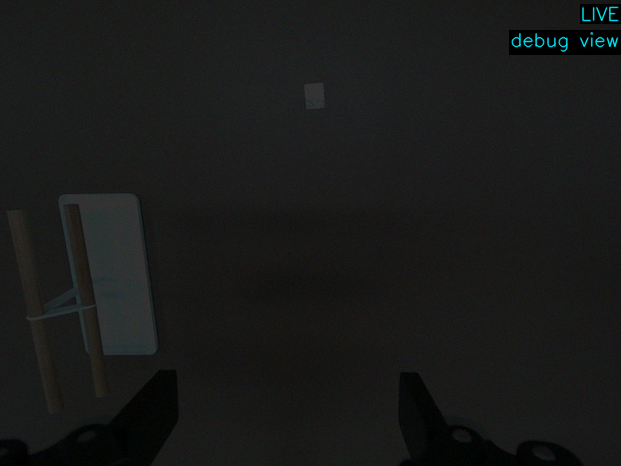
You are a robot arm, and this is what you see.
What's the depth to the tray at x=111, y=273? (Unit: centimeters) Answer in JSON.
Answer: {"result_cm": 52.6}
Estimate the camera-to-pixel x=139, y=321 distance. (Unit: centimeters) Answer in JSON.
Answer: {"result_cm": 54.2}
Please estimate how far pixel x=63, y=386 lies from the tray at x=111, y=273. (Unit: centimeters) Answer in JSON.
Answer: {"result_cm": 21.3}
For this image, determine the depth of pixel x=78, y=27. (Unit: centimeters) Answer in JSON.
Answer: {"result_cm": 45.6}
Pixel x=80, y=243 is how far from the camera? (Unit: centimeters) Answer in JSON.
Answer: {"result_cm": 41.5}
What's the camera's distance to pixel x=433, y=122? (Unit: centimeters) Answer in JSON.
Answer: {"result_cm": 48.2}
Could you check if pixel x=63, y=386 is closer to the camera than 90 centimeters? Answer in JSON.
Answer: {"result": true}
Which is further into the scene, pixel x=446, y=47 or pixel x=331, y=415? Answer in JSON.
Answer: {"result": "pixel x=331, y=415"}
